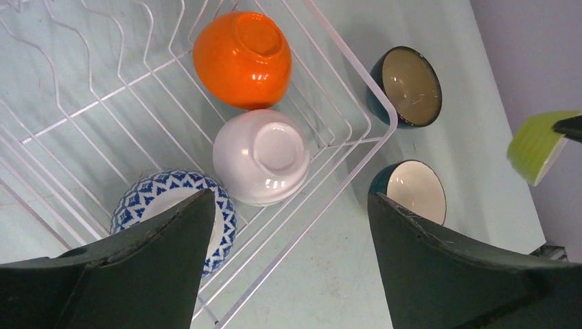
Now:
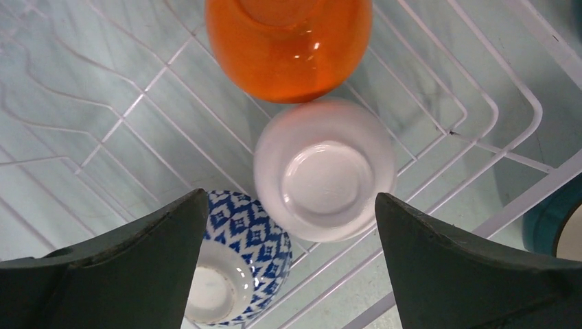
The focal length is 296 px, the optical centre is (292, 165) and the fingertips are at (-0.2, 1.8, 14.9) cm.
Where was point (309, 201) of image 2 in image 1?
[267, 160]
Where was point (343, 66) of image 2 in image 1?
[279, 92]
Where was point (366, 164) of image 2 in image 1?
[300, 140]
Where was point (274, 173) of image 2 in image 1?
[245, 141]
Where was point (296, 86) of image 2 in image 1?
[255, 96]
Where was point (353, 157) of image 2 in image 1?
[293, 135]
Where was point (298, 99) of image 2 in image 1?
[250, 106]
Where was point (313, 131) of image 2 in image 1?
[269, 119]
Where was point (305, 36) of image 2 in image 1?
[269, 68]
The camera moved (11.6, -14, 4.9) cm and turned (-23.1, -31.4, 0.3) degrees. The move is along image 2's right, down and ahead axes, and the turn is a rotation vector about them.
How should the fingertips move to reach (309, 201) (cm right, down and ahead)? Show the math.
Match in image 1: (267, 160)
Lens distortion: small
Corrected for the turn = (267, 160) rotated by (23.1, 31.4, -0.3) degrees = (449, 20)
Shift in y = 20 − 201 = -181 px
Pixels from centre = 20 − 165 = -145 px
Depth = (focal length × move down − pixels from centre × move ahead) / shift = (296 × (-14) − (-145) × 4.9) / (-181) = (-4144 − (-710.5)) / (-181) = -3433.5 / (-181) = 19.0 cm
Right of the camera = (x − centre x) × depth / focal length = (309 − 292) × 19.0 / 296 = 1.1 cm
Down from the camera = (y − centre y) × depth / focal length = (201 − 165) × 19.0 / 296 = 2.3 cm
Offset = (right, down, depth) − fingertips = (1.1, 2.3, 19.0) − (-0.2, 1.8, 14.9) = (1.3, 0.5, 4.1) cm
If I closed now, would that point be between the fingertips? no
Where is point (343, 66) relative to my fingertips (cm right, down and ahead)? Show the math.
Match in image 1: (279, 92)
Lens distortion: small
Corrected for the turn = (279, 92) rotated by (23.1, 31.4, -0.3) degrees = (476, -88)
Shift in y = -88 − 66 = -154 px
Pixels from centre = -88 − 165 = -253 px
Depth = (focal length × move down − pixels from centre × move ahead) / shift = (296 × (-14) − (-253) × 4.9) / (-154) = (-4144 − (-1239.7)) / (-154) = -2904.3 / (-154) = 18.9 cm
Right of the camera = (x − centre x) × depth / focal length = (343 − 292) × 18.9 / 296 = 3.3 cm
Down from the camera = (y − centre y) × depth / focal length = (66 − 165) × 18.9 / 296 = -6.3 cm
Offset = (right, down, depth) − fingertips = (3.3, -6.3, 18.9) − (-0.2, 1.8, 14.9) = (3.5, -8.1, 4.0) cm
If I closed now, would that point be between the fingertips? no
